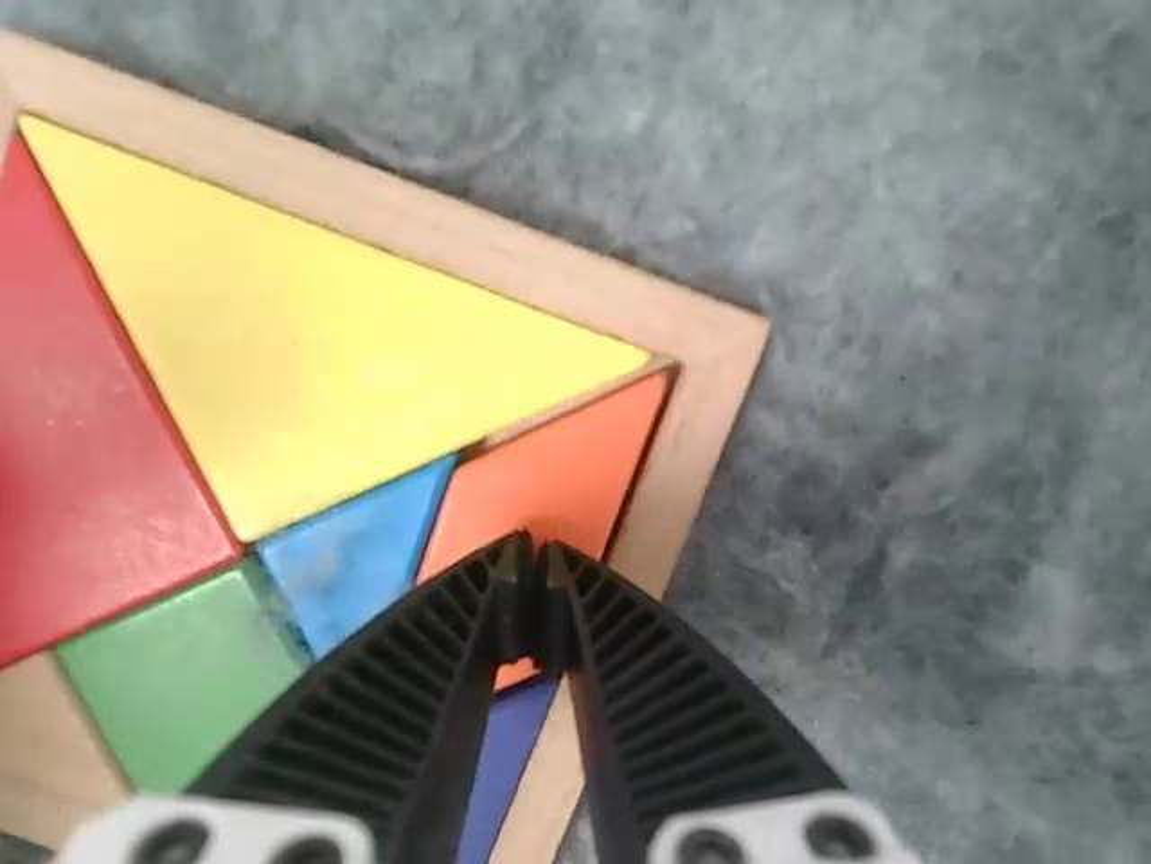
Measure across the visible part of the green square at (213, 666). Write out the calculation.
Real size: about 3.6 cm
Edge pixels: (100, 727), (290, 625)
Apparent size = sqrt((290 - 100)^2 + (727 - 625)^2) = 216 px
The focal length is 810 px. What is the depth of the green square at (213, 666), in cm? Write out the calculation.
Distance from the camera = focal length * real size / apparent size = 810 * 3.6 / 216 = 13.5 cm
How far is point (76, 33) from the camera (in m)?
0.125
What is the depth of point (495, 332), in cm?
11.8
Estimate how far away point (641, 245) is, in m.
0.125
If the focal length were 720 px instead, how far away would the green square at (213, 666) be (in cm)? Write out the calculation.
Distance from the camera = focal length * real size / apparent size = 720 * 3.6 / 216 = 12.0 cm
